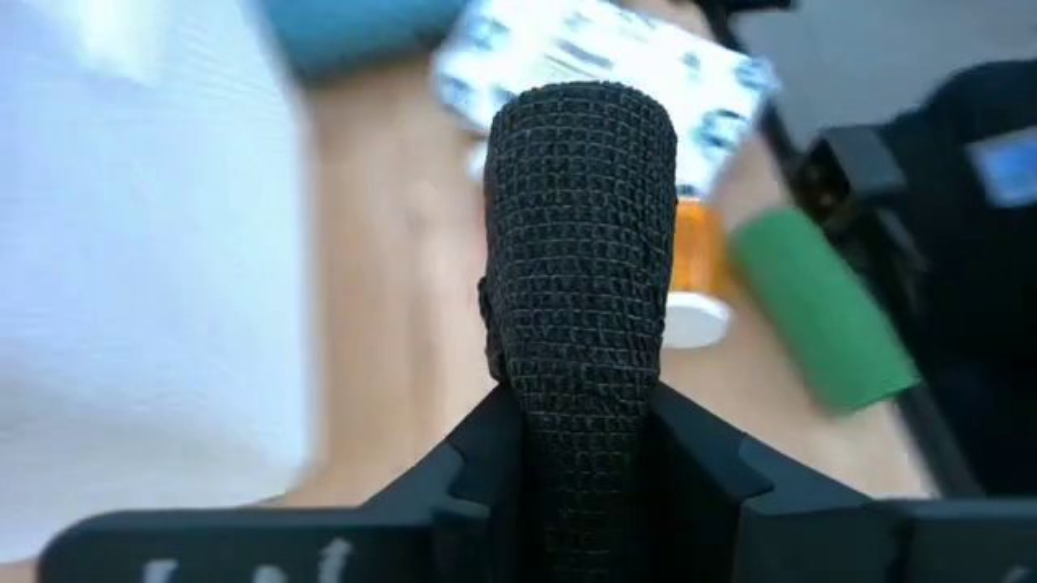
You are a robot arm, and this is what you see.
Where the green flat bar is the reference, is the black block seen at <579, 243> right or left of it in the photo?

left

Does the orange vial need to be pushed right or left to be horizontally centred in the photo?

left

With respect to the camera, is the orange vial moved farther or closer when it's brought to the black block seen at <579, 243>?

closer

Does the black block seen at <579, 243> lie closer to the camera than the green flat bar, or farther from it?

closer

